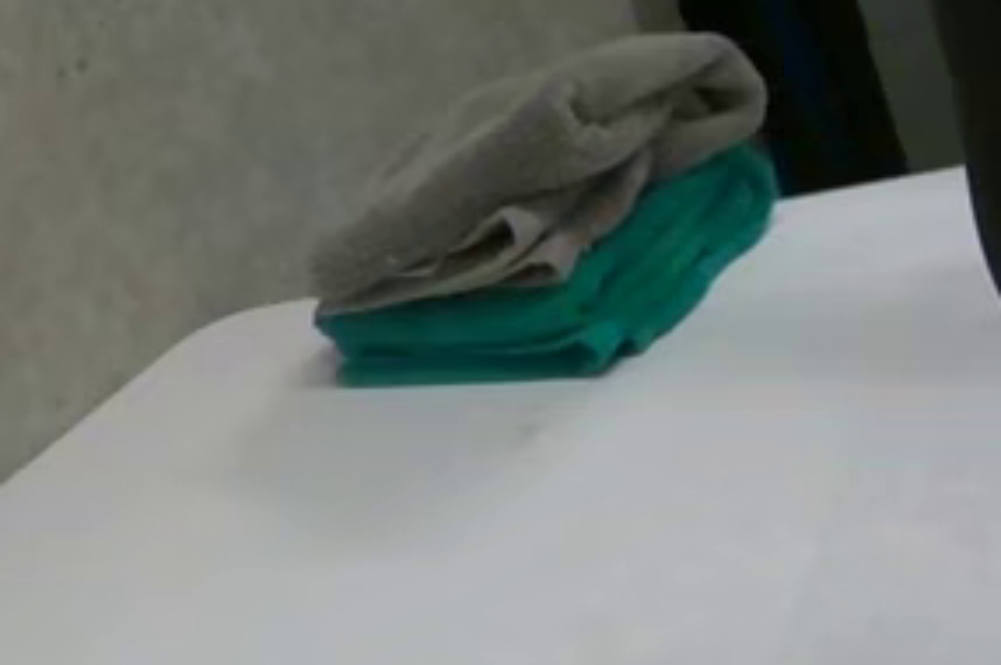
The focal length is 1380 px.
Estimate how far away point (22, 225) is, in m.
0.910
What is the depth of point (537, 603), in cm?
48.3
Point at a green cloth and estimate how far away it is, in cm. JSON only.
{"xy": [698, 222], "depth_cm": 68.3}
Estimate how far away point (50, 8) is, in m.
0.966
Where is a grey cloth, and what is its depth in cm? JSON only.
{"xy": [540, 162], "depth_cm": 60.5}
